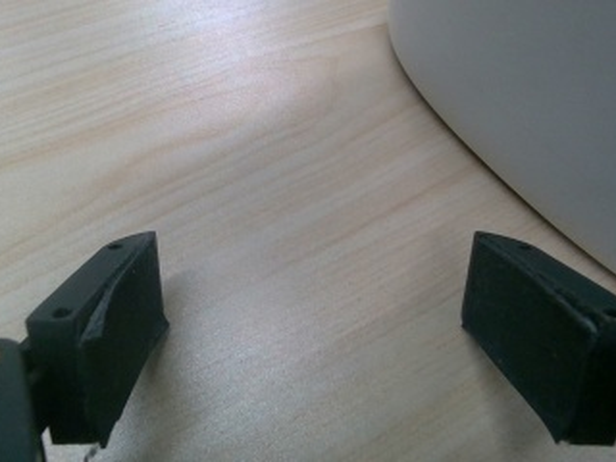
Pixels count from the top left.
Depth-wise, of the surface at <208, 218> and the surface at <241, 64>, the nearer is the surface at <208, 218>.
The real-world distance between the surface at <139, 156> and the surface at <576, 179> is approximately 13.0 cm.
The surface at <139, 156> sits 13.1 cm from the camera.
The camera is separated from the surface at <576, 179> by 12.3 cm.
In this image, the depth of the surface at <95, 245> is roughly 11.6 cm.
The surface at <437, 151> has a depth from the camera of 14.4 cm.
